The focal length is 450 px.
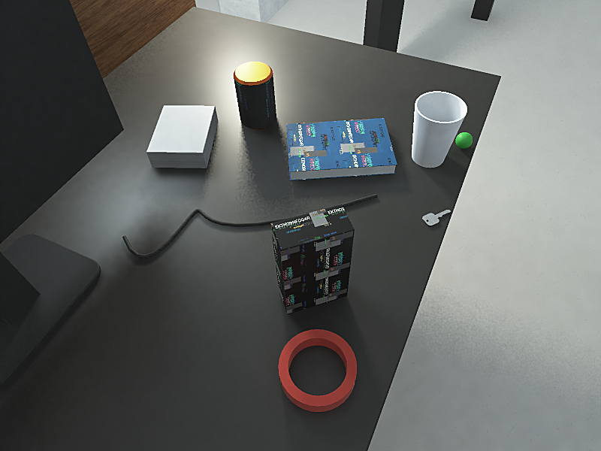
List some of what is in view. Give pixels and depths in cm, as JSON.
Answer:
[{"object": "cup", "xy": [433, 132], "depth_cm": 75.7}, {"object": "key", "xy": [433, 218], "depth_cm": 75.3}, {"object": "ball", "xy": [463, 140], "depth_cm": 83.8}]

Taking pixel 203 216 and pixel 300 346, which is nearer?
pixel 300 346

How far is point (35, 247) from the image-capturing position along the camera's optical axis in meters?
0.729

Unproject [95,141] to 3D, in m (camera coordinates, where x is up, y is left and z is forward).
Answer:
(0.131, 0.321, 0.708)

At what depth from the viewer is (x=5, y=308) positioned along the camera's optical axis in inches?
24.63

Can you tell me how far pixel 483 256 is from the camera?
5.254 ft

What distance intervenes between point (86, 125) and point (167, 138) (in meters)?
0.175

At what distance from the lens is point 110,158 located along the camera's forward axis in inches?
34.17

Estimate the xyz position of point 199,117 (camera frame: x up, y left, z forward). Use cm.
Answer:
(20.9, 19.6, 87.6)

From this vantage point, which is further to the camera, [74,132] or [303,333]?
[74,132]

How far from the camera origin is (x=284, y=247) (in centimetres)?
52.8

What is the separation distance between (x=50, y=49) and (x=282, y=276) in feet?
1.378

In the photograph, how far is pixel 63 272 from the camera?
0.698 metres

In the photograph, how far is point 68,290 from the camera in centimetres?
67.8

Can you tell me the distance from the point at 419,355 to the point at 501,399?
0.251 m

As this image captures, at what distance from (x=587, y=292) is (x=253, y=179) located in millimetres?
1276

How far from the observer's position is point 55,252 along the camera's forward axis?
2.369 feet

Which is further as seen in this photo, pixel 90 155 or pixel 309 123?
pixel 309 123
